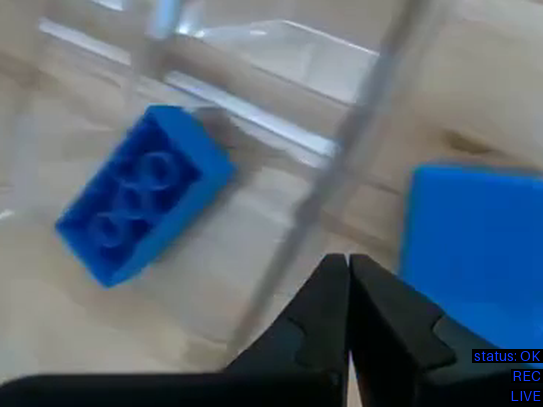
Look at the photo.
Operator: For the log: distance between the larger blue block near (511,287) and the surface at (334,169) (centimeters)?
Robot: ~7.2 cm.
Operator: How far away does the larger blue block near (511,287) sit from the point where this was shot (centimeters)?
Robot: ~12.6 cm.
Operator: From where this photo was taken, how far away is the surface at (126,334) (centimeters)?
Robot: ~22.2 cm.
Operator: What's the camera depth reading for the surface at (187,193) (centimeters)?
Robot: ~17.0 cm.
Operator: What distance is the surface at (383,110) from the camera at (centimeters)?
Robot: ~16.2 cm.
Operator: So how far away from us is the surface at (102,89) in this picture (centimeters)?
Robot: ~20.5 cm.
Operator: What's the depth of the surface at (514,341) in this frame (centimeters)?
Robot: ~12.8 cm.
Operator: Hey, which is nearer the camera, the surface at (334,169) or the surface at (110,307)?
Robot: The surface at (334,169).
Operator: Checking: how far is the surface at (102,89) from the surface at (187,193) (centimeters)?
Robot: ~7.1 cm.
